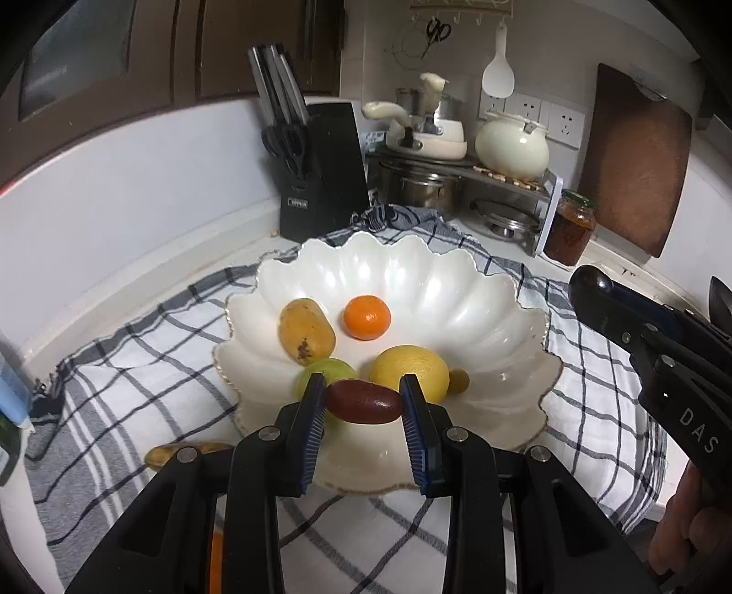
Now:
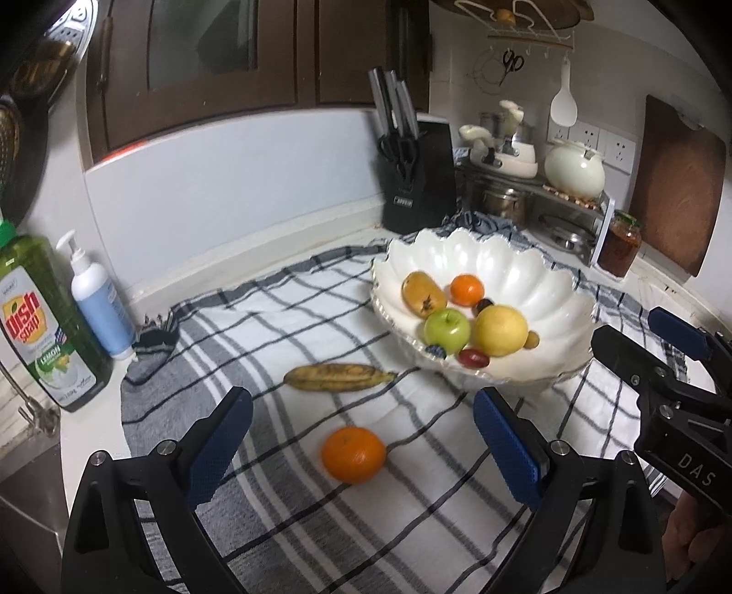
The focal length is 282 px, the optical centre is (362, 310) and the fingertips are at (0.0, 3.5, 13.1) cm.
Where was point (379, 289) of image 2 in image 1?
[231, 340]
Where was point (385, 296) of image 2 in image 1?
[248, 343]
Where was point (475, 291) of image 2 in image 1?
[375, 319]
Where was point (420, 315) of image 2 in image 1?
[301, 363]
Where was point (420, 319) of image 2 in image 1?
[301, 369]
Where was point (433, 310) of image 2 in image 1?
[313, 358]
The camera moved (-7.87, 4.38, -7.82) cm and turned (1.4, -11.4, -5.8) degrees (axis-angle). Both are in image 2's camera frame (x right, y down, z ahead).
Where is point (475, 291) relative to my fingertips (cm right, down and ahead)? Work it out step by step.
In image 1: (375, 319)
Lens distortion: too large to triangulate
Depth by eye ~ 33.6 cm
Right of the camera ~ 14.2 cm
Down from the camera ~ -2.5 cm
Offset = (right, down, depth) - fingertips = (14.2, -2.5, 33.6) - (0.0, 3.5, 13.1) = (14.2, -6.0, 20.5) cm
Would closing now pinch that exact spot? no
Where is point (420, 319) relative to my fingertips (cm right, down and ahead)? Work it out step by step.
In image 1: (301, 369)
Lens distortion: small
Corrected for the turn = (301, 369) rotated by (-1.4, 11.4, 5.8) degrees = (352, 371)
Parallax in x = 352 - 420 = -68 px
Pixels from centre = 352 - 362 = -10 px
Depth = (focal length * move right - pixels from centre * move ahead) / parallax = (282 * (-7.87) - (-10) * (-7.82)) / (-68) = (-2219.34 - 78.2) / (-68) = -2297.54 / (-68) = 33.8 cm
Right of the camera = (x - centre x) * depth / focal length = (420 - 362) * 33.8 / 282 = 7.0 cm
Down from the camera = (y - centre y) * depth / focal length = (319 - 310) * 33.8 / 282 = 1.1 cm
Offset = (right, down, depth) - fingertips = (7.0, 1.1, 33.8) - (0.0, 3.5, 13.1) = (7.0, -2.4, 20.7) cm
Would closing now pinch that exact spot? no
